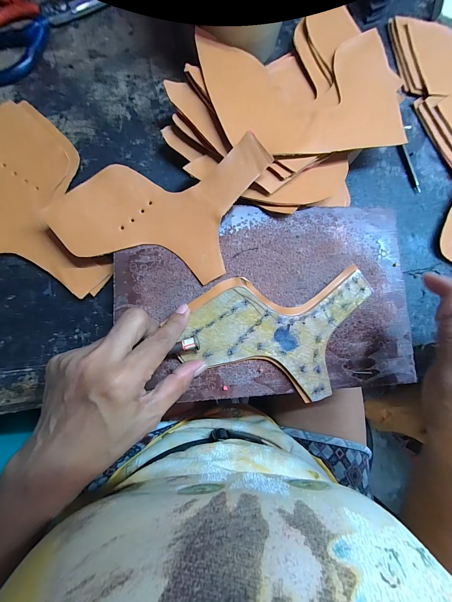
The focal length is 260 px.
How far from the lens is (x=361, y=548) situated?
0.134 meters

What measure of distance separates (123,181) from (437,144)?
14.42 inches

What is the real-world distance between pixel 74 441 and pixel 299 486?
0.149 metres

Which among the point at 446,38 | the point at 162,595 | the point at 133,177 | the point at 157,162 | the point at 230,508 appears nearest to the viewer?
the point at 162,595

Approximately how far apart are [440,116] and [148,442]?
516 millimetres

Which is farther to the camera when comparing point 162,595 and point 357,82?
point 357,82

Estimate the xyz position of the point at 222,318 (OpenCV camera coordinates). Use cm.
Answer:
(-0.3, 1.6, 23.0)

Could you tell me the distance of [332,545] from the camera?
0.437 ft

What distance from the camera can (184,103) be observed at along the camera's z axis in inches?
9.57

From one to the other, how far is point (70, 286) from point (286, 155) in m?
0.230

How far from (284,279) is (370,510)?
0.579ft

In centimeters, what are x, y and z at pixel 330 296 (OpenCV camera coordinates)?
(9.7, -0.4, 24.4)

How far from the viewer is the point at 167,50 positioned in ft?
0.940

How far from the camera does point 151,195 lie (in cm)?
23.5

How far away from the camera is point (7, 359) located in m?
0.228

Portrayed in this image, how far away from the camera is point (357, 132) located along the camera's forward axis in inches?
10.35

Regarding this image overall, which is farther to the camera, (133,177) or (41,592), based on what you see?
(133,177)

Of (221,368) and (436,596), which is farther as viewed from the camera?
(221,368)

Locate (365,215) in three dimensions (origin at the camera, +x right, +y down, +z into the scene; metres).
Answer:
(0.144, -0.088, 0.268)

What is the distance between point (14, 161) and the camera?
24.5cm

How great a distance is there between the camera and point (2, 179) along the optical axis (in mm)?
241

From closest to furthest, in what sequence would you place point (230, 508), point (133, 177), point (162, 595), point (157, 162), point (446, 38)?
point (162, 595), point (230, 508), point (133, 177), point (157, 162), point (446, 38)

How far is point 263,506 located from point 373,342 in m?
0.175
